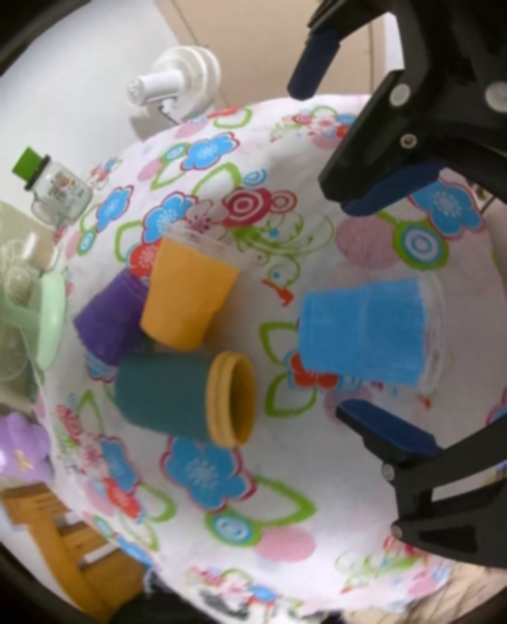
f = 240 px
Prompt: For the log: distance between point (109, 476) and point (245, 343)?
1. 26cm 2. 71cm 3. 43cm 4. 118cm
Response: 1

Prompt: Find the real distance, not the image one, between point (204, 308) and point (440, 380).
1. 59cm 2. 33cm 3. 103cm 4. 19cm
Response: 4

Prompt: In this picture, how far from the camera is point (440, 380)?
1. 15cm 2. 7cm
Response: 1

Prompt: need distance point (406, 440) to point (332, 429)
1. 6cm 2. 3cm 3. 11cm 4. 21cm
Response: 3

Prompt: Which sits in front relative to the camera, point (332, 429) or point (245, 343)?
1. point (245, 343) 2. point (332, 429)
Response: 2

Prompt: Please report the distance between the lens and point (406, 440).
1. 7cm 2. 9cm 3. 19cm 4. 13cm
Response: 1

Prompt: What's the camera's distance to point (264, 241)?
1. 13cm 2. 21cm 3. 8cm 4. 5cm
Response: 2

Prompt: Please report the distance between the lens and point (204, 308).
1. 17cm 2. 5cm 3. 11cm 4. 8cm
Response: 1

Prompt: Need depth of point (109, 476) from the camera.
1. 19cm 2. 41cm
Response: 1

